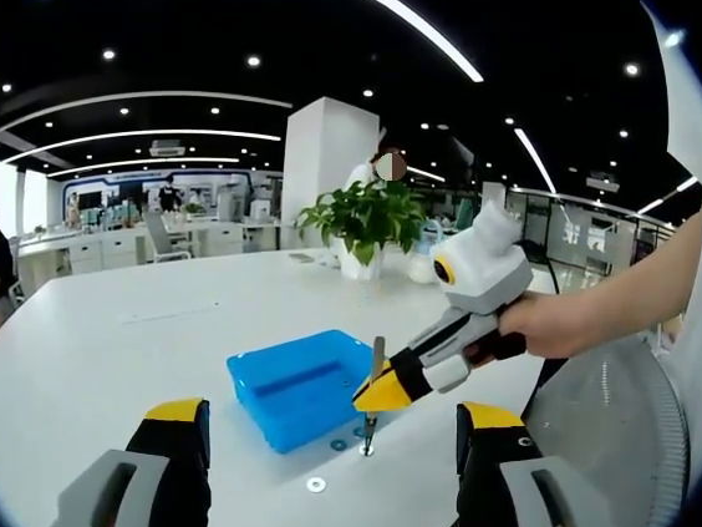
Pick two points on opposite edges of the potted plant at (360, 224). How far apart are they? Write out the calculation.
Physical size ≈ 30.4 cm
Edge pixels: (336, 252), (398, 182)
Apparent size = √((398 - 336)² + (252 - 182)²) = 94 px
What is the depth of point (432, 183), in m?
4.584
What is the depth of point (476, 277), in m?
0.173
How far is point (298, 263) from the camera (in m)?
1.008
